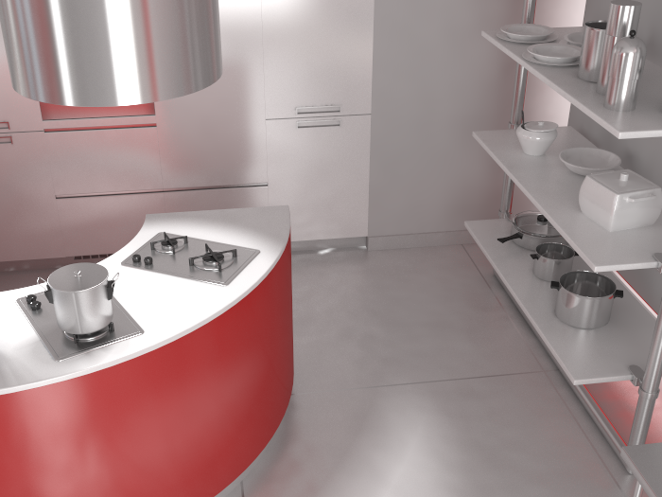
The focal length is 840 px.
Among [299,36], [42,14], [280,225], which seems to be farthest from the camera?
[299,36]

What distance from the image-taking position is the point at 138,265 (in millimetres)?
3140

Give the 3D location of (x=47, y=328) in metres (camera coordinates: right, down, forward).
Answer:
(-0.94, 0.27, 2.75)

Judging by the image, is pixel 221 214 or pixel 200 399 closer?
pixel 200 399

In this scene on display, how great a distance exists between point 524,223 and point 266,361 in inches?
68.2

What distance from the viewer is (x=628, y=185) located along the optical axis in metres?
3.31

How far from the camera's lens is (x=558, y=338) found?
11.7ft

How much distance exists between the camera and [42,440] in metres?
2.59

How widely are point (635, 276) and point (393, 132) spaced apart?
5.29ft

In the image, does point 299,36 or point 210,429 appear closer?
point 210,429

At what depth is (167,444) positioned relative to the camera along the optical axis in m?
2.88

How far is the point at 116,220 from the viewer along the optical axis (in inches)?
190

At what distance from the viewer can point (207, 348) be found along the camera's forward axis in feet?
9.42

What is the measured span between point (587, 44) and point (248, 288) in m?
1.63

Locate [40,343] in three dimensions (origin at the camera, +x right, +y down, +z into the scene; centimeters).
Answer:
(-94, 31, 268)

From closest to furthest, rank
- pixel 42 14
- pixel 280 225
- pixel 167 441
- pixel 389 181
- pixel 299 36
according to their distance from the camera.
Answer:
pixel 42 14
pixel 167 441
pixel 280 225
pixel 299 36
pixel 389 181

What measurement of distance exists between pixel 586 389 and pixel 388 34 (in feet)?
7.02

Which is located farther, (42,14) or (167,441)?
(167,441)

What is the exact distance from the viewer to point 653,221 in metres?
3.36

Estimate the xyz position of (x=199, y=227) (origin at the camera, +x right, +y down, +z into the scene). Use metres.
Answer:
(-0.54, -0.08, 3.44)

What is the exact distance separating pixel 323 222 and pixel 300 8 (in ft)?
4.13

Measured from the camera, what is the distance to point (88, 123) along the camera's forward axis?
14.9 ft

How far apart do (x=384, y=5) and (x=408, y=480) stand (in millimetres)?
2511
